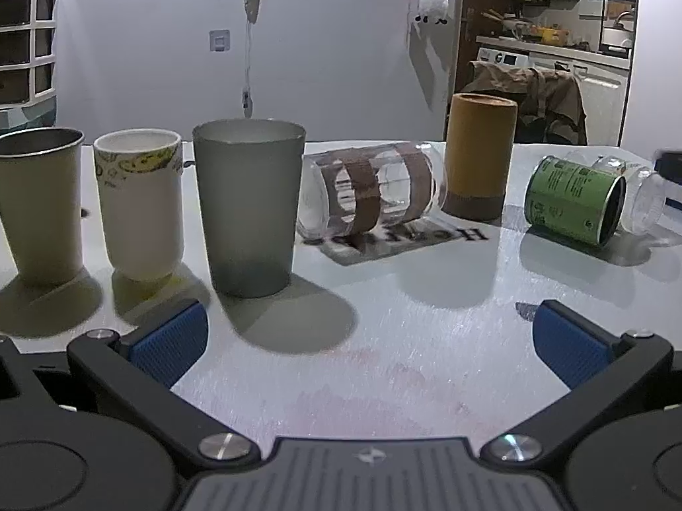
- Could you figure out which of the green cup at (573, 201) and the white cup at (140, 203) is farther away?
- the green cup
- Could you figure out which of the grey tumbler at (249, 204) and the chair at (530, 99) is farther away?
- the chair
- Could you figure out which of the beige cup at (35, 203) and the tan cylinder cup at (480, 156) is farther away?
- the tan cylinder cup
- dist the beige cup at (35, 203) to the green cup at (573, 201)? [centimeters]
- roughly 44.2 centimeters
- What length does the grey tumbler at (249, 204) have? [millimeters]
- roughly 128 millimeters
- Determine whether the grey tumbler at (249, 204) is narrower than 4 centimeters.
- no
